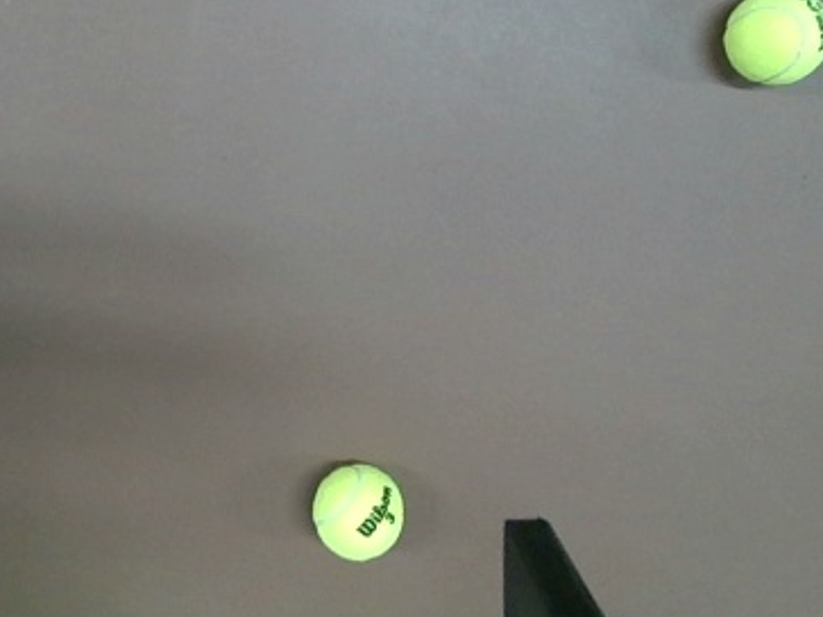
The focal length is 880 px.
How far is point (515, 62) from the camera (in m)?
0.644
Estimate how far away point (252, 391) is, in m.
0.684
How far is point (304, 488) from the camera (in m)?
0.695
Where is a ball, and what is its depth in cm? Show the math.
Location: (781, 28)
Edges: (744, 1), (813, 70)
Size in the image = √((813 - 744)² + (70 - 1)²) = 98 px
Physical size ≈ 6.5 cm
Depth = focal length · physical size / size in the image = 880 · 6.5 / 98 = 58.4 cm
